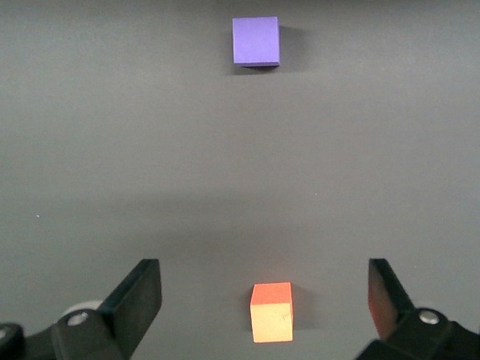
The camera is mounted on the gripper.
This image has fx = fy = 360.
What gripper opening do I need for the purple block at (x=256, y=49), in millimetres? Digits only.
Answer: 60
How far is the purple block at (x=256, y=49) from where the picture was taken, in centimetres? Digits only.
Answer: 47.7
